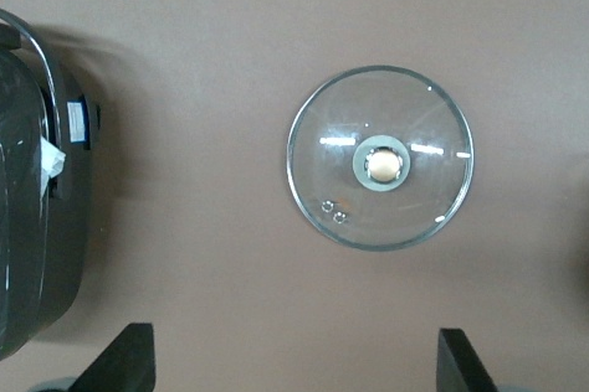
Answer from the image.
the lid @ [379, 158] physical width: 24.2 cm
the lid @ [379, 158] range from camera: 57.6 cm
